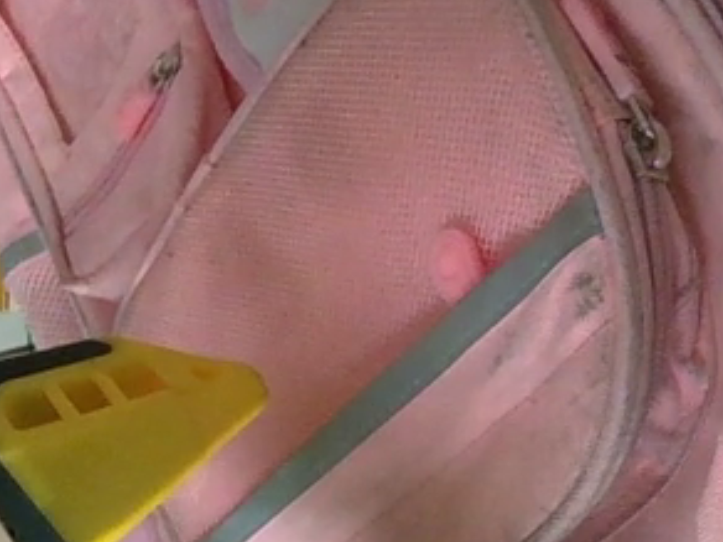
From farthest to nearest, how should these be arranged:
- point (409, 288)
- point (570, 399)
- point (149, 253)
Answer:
point (149, 253), point (409, 288), point (570, 399)

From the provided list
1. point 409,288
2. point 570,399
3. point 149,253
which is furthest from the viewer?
point 149,253

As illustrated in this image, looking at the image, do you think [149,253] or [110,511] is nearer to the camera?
[110,511]

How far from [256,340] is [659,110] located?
0.137 meters

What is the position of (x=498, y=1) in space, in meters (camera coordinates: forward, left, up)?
(0.202, -0.029, 0.056)

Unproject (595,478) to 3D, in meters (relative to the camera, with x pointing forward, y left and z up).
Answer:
(0.177, -0.044, -0.039)

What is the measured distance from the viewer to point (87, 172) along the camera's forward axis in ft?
1.234

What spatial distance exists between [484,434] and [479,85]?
0.074 meters

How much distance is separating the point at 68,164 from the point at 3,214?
0.223ft

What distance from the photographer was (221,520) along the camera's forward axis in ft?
0.987

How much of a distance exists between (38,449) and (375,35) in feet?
0.383

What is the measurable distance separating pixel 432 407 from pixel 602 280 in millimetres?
61

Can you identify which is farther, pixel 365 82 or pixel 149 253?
pixel 149 253

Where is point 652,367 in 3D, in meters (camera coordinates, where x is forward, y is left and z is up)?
(0.174, -0.053, -0.018)

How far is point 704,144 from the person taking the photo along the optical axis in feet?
0.591

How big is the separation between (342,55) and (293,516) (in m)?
0.122

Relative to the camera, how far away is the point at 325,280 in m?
0.255

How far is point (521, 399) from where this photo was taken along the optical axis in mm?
196

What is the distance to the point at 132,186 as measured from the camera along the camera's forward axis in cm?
35.3

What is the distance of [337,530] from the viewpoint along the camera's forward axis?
0.253 m

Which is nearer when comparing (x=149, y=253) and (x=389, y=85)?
(x=389, y=85)

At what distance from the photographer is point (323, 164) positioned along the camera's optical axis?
0.255 m

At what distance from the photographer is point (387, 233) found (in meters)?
0.238
